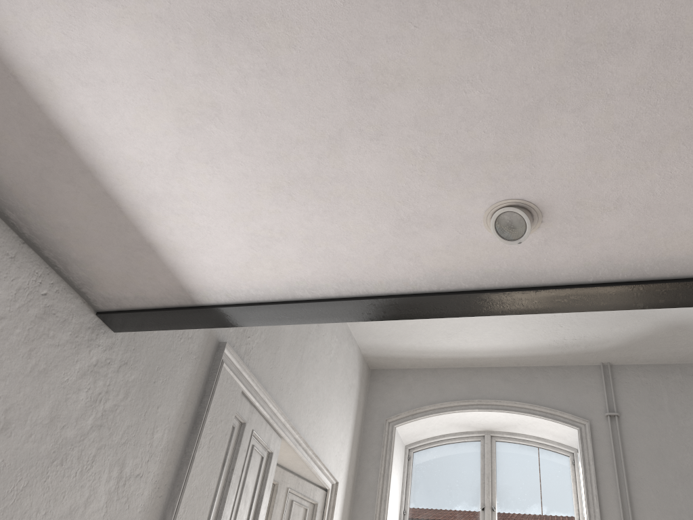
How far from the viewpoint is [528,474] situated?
6099mm

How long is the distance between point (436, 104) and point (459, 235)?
1.71 ft

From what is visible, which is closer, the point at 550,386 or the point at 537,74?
the point at 537,74

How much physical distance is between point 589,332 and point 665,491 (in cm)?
148

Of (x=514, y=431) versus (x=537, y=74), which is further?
(x=514, y=431)

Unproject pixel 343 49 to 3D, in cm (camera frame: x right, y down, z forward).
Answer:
(-1, -54, 151)

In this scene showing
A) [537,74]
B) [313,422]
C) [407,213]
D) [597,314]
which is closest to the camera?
[537,74]

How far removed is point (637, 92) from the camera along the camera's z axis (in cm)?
148

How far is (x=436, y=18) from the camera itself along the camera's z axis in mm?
1408

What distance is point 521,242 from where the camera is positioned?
1.86 meters

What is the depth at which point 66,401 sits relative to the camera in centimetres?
252

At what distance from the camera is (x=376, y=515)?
5.73 metres

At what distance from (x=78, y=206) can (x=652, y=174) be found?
6.13 feet

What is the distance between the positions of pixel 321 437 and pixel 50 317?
10.5 ft

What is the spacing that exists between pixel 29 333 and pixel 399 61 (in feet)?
5.90

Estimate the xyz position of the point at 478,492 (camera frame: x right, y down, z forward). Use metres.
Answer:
(1.35, 2.32, 6.13)

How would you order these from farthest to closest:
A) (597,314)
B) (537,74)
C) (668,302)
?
1. (597,314)
2. (668,302)
3. (537,74)

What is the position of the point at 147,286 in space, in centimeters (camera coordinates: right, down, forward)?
(-82, 9, 249)

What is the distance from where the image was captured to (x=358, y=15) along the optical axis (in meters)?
1.43

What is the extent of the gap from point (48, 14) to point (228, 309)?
4.26 feet

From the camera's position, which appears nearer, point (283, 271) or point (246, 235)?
point (246, 235)

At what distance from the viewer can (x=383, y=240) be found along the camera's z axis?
80.7 inches

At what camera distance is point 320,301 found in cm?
237
